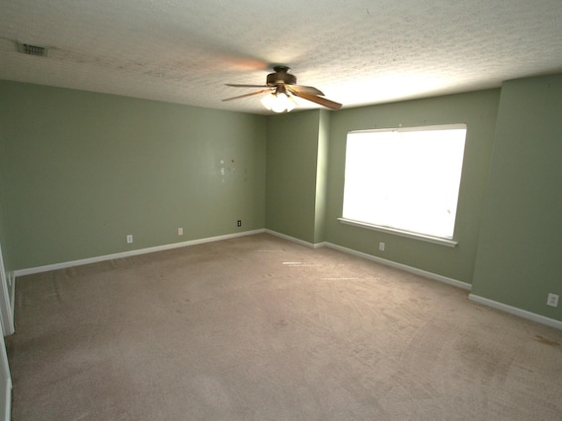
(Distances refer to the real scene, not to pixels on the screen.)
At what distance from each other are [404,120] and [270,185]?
2.71 meters

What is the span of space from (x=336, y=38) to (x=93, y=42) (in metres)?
1.77

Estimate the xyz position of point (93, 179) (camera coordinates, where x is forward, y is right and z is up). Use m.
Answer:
(3.84, -2.54, 0.42)

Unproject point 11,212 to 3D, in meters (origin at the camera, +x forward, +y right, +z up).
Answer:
(3.35, -3.17, -0.02)

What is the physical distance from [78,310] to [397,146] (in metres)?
4.18

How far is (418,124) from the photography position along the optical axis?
360cm

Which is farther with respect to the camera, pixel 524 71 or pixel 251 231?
pixel 251 231

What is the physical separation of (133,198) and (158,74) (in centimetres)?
204

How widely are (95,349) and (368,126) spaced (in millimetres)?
4096

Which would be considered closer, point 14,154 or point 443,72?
point 443,72

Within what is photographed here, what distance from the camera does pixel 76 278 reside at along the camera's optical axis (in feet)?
11.3

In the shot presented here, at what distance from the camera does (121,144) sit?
3.99 meters

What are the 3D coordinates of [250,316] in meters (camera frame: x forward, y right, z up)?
(2.70, -0.29, -1.03)

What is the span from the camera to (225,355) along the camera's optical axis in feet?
7.11

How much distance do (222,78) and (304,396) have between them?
9.48 ft

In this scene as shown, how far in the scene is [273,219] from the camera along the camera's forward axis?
562 centimetres

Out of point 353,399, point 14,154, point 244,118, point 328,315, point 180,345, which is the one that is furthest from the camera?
point 244,118

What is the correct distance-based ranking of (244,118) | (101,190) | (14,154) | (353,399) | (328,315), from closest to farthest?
(353,399) → (328,315) → (14,154) → (101,190) → (244,118)

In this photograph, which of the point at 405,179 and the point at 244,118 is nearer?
the point at 405,179

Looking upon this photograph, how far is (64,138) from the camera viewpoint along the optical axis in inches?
141

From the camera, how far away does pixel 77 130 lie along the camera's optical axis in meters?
3.65

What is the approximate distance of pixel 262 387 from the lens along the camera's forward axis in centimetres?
186

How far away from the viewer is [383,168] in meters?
4.02
